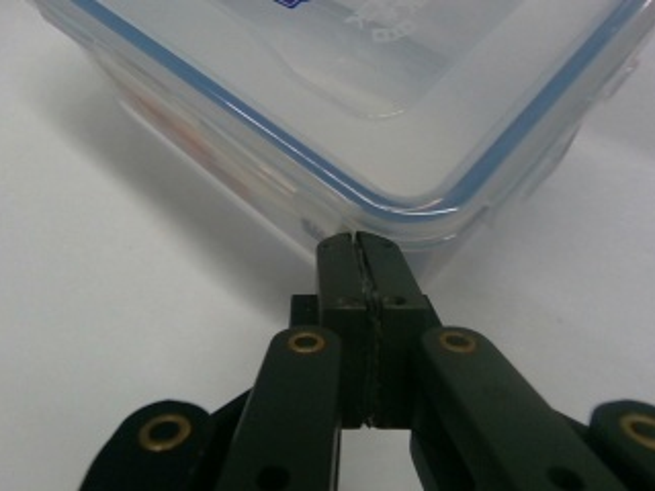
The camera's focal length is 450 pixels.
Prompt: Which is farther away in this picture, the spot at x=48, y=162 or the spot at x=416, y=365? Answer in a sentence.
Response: Between the spot at x=416, y=365 and the spot at x=48, y=162, the one that lies farther from the camera is the spot at x=48, y=162.

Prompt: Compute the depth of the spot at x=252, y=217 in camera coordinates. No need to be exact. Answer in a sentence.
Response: From where the picture was taken, the spot at x=252, y=217 is about 18 cm away.

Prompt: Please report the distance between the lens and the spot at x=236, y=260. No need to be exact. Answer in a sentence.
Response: Relative to the camera, the spot at x=236, y=260 sits at a depth of 17 cm.

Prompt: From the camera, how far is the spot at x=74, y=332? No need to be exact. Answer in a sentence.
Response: The distance between the lens and the spot at x=74, y=332 is 16 cm.

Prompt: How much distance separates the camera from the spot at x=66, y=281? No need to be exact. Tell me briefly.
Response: The depth at the spot at x=66, y=281 is 17 cm.

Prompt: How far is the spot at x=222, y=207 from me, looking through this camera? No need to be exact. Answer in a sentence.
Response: As far as I can tell, the spot at x=222, y=207 is 18 cm from the camera.

